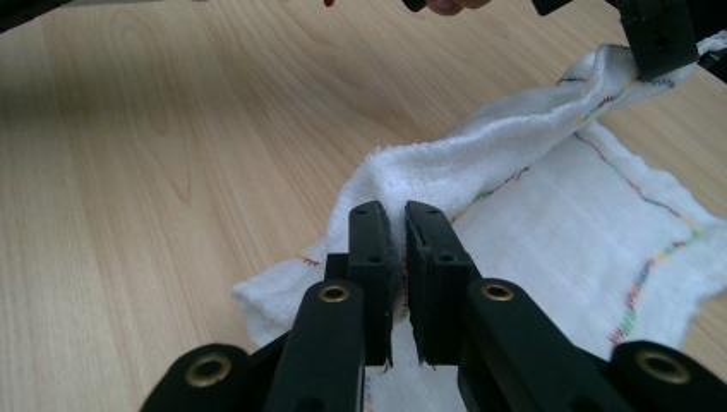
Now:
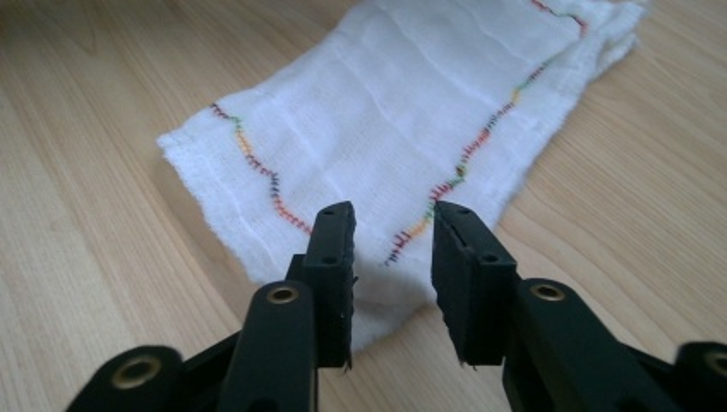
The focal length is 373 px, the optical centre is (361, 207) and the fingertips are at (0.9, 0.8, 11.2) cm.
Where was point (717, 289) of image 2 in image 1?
out of view
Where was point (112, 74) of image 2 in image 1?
[202, 230]
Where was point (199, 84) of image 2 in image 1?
[285, 243]
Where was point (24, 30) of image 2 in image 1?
[123, 163]
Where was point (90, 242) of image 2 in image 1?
out of view
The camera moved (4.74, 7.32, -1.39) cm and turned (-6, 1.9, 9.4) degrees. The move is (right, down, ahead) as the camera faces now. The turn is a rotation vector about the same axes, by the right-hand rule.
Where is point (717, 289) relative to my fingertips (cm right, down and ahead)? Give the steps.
In image 1: out of view, so can't triangulate
Depth ≈ 16.6 cm
Right of the camera = (x - centre x) · depth / focal length = (717 - 361) · 16.6 / 373 = 15.8 cm
Down from the camera = (y - centre y) · depth / focal length = (289 - 207) · 16.6 / 373 = 3.6 cm
Offset = (right, down, depth) - fingertips = (15.8, 3.6, 16.6) - (0.9, 0.8, 11.2) = (14.9, 2.8, 5.4) cm
Between the fingers? no
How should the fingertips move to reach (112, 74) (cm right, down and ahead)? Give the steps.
In image 1: (202, 230)
Lens distortion: small
Corrected for the turn = (202, 230) rotated by (6, -1.9, -9.4) degrees = (191, 218)
Parallax in y = 218 - 74 = 144 px
Pixels from centre = 218 - 207 = 11 px
Depth = (focal length · move down - pixels from centre · move ahead) / parallax = (373 · 7.32 - 11 · (-1.39)) / 144 = (2730.36 - (-15.29)) / 144 = 2745.65 / 144 = 19.1 cm
Right of the camera ≈ -12.9 cm
Down from the camera ≈ -6.9 cm
Offset = (right, down, depth) - fingertips = (-12.9, -6.9, 19.1) - (0.9, 0.8, 11.2) = (-13.8, -7.7, 7.9) cm
Between the fingers? no
